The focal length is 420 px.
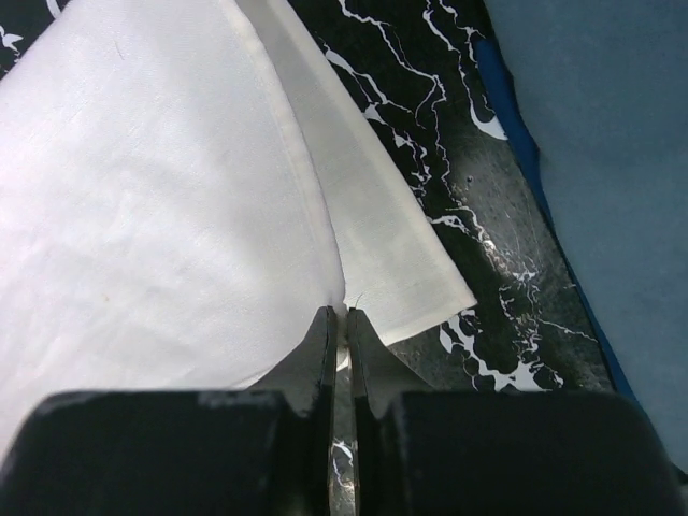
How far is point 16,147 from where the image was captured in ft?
0.772

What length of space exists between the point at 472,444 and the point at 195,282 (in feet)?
0.733

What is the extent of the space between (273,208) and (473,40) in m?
0.127

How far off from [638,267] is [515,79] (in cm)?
9.9

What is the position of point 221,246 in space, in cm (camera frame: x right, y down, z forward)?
(-6.8, -0.9, 22.6)

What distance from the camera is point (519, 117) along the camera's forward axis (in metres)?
0.190

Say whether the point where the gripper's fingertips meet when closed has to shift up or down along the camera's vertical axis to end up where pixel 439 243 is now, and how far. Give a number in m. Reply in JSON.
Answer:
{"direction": "up", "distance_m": 0.030}

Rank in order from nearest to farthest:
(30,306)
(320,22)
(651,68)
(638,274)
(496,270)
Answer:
(651,68) → (638,274) → (320,22) → (496,270) → (30,306)

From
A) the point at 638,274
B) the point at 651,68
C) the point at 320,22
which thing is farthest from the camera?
the point at 320,22

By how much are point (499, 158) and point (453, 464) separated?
210 millimetres

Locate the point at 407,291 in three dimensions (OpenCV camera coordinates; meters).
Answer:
(0.035, 0.017, 0.245)

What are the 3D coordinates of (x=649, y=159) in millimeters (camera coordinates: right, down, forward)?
(119, -41, 165)

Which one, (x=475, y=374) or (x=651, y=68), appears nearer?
(x=651, y=68)

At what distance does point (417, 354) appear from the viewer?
0.263 metres

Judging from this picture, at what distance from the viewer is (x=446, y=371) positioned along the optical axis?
10.38 inches

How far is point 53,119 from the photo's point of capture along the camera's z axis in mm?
228

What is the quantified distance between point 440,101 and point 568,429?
0.674ft

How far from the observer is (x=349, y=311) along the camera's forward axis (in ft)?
0.453

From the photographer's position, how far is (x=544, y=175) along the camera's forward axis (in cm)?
18.2

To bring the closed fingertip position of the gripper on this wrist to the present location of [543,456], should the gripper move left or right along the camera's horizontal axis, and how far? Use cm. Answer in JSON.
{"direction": "right", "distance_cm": 1.6}

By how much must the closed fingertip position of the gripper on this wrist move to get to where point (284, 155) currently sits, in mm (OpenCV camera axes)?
(-30, -73, 60)

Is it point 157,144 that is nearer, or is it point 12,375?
point 157,144

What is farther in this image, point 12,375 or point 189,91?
point 12,375

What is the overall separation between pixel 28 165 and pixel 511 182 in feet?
0.881

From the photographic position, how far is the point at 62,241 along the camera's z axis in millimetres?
247

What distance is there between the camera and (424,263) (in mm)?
240

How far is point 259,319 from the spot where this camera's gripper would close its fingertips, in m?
0.090
